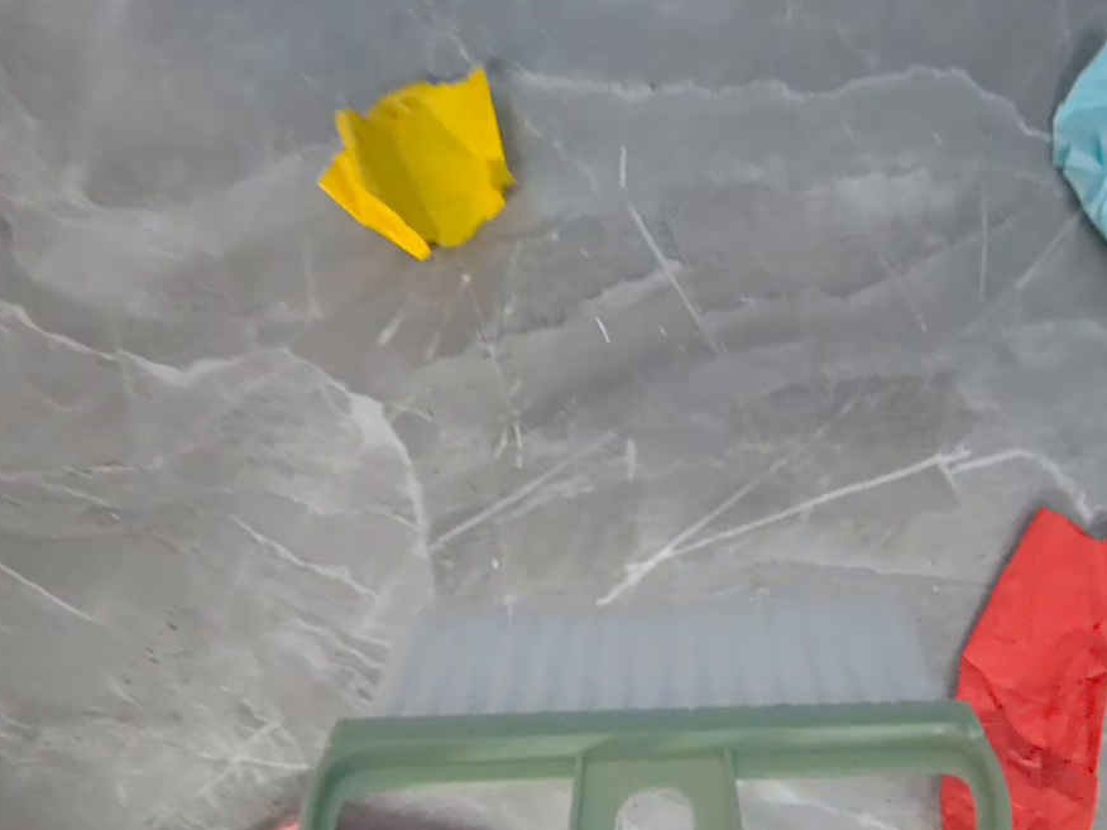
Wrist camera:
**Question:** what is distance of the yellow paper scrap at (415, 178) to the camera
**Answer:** 0.247 meters.

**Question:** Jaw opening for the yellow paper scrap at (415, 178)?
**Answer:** 0.054 meters.

